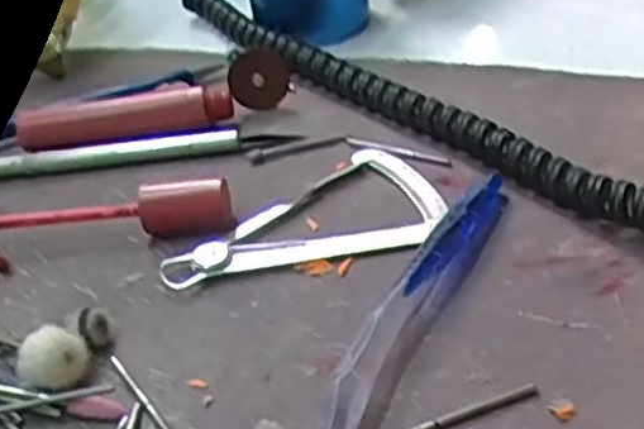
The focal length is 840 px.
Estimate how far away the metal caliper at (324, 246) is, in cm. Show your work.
Opposite edges: (160, 264), (448, 210)
Real size ≈ 9.9 cm
Size in the image = √((448 − 160)² + (264 − 210)²) = 293 px
Distance from the camera = focal length × real size ÷ size in the image = 840 × 9.9 ÷ 293 = 28.4 cm
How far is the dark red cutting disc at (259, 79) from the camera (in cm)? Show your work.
Opposite edges: (226, 79), (291, 79)
Real size ≈ 2.7 cm
Size in the image = 291 − 226 = 65 px
Distance from the camera = focal length × real size ÷ size in the image = 840 × 2.7 ÷ 65 = 34.9 cm
